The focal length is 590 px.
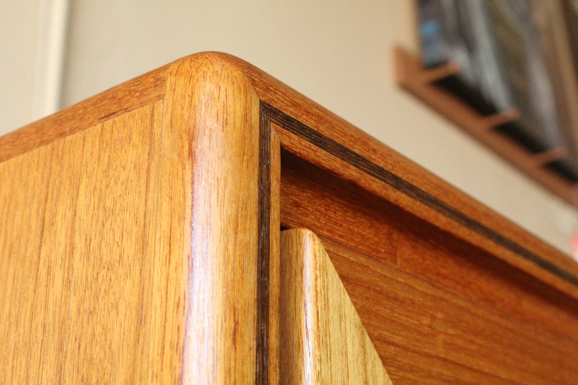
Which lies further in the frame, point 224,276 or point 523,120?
point 523,120

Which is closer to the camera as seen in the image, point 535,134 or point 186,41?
point 186,41

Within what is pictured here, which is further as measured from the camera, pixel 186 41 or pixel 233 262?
pixel 186 41

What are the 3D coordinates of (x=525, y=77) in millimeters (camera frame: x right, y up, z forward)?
(654, 319, 1628)

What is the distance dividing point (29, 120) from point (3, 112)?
0.03 m

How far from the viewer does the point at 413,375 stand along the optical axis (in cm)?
38

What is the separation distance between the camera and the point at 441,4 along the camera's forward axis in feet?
4.50

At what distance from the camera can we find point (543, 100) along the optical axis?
170cm

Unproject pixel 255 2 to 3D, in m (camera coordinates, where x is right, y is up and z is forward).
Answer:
(-0.05, 0.31, 0.94)

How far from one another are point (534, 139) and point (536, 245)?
1.16 meters

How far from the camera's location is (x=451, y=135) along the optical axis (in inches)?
54.4

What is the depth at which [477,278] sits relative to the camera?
51cm

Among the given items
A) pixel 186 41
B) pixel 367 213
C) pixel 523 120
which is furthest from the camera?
pixel 523 120

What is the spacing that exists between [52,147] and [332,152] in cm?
17

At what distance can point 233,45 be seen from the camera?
0.88m

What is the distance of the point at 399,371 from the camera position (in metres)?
0.37

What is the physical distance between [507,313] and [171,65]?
1.28ft

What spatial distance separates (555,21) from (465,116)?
85 centimetres

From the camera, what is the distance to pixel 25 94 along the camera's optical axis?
0.64 metres

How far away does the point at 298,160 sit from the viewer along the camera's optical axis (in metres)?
0.33

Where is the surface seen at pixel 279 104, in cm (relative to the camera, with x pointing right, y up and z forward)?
(0, 5, 31)

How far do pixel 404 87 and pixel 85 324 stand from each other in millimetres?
1062

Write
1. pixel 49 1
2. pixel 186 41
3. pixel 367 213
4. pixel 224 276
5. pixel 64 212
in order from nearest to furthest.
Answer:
pixel 224 276 → pixel 64 212 → pixel 367 213 → pixel 49 1 → pixel 186 41
